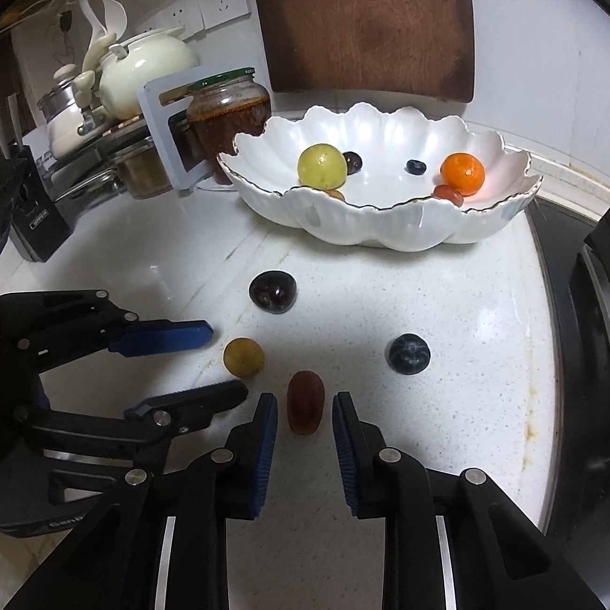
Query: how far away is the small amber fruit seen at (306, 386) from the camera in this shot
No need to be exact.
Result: Close to 5 inches.
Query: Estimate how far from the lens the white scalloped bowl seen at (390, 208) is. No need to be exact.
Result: Roughly 5 inches.
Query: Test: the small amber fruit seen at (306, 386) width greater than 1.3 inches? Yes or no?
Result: no
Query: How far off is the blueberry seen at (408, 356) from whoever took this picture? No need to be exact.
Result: I'd say 5 inches.
